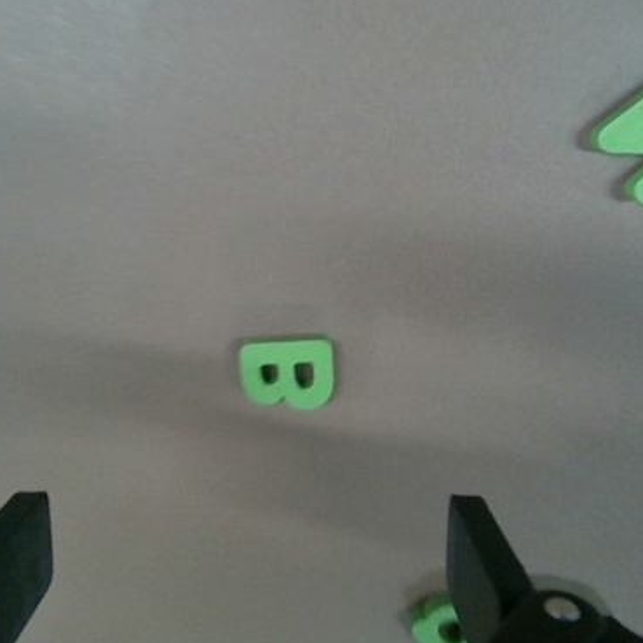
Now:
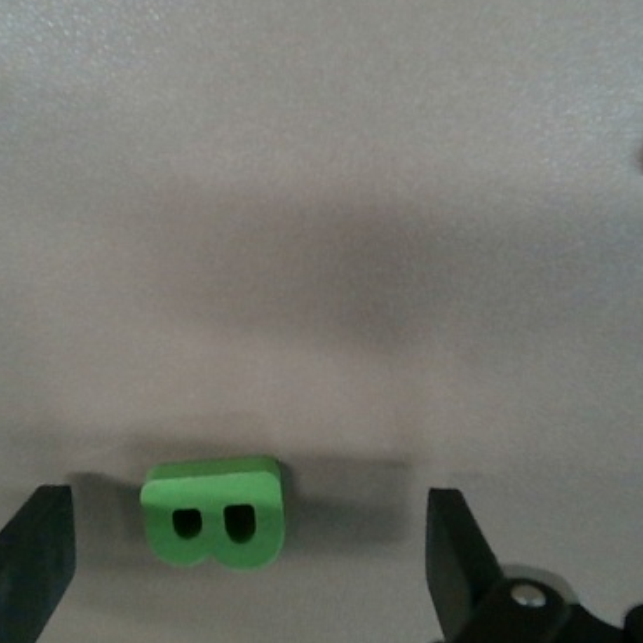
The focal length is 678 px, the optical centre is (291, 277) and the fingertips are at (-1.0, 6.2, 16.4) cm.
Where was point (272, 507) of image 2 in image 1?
[326, 366]
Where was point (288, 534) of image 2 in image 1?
[336, 385]
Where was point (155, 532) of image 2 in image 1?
[249, 378]
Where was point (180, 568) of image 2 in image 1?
[264, 406]
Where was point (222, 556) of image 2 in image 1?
[292, 398]
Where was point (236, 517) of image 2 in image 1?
[302, 371]
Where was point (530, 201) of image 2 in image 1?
[501, 167]
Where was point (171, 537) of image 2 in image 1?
[259, 383]
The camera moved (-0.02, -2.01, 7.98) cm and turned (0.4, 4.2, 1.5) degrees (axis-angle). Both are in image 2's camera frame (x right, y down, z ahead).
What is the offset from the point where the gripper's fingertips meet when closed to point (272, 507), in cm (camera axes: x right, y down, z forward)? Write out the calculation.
In image 1: (326, 366)
Lens distortion: small
Corrected for the turn = (326, 366) rotated by (-0.4, -4.2, -1.5) degrees = (279, 370)
Parallax in y = 370 - 507 = -137 px
Pixels from centre = 370 - 277 = 93 px
Depth = (focal length * move down - pixels from centre * move ahead) / parallax = (678 * (-2.01) - 93 * 7.98) / (-137) = (-1362.78 - 742.14) / (-137) = -2104.92 / (-137) = 15.4 cm
Right of the camera = (x - centre x) * depth / focal length = (272 - 291) * 15.4 / 678 = -0.4 cm
Down from the camera = (y - centre y) * depth / focal length = (507 - 277) * 15.4 / 678 = 5.2 cm
Offset = (right, down, depth) - fingertips = (-0.4, 5.2, 15.4) - (-1.0, 6.2, 16.4) = (0.6, -1.0, -1.0) cm
Between the fingers? maybe
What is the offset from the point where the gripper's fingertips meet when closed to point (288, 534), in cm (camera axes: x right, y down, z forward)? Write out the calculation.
In image 1: (336, 385)
Lens distortion: small
Corrected for the turn = (336, 385) rotated by (-0.4, -4.2, -1.5) degrees = (289, 389)
Parallax in y = 389 - 534 = -145 px
Pixels from centre = 389 - 277 = 112 px
Depth = (focal length * move down - pixels from centre * move ahead) / parallax = (678 * (-2.01) - 112 * 7.98) / (-145) = (-1362.78 - 893.76) / (-145) = -2256.54 / (-145) = 15.6 cm
Right of the camera = (x - centre x) * depth / focal length = (288 - 291) * 15.6 / 678 = -0.1 cm
Down from the camera = (y - centre y) * depth / focal length = (534 - 277) * 15.6 / 678 = 5.9 cm
Offset = (right, down, depth) - fingertips = (-0.1, 5.9, 15.6) - (-1.0, 6.2, 16.4) = (0.9, -0.3, -0.8) cm
Between the fingers? yes
